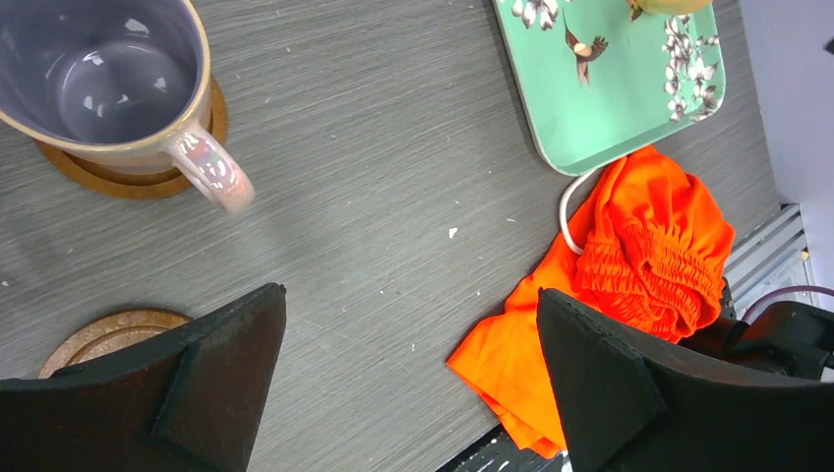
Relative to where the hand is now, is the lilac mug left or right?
left
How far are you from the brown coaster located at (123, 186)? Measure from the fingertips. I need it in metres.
0.223 metres
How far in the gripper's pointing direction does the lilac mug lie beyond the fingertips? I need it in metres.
0.164 metres
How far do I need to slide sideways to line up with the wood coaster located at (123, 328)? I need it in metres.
0.186 metres to the left
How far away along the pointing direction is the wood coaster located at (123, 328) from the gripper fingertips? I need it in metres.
0.047 metres
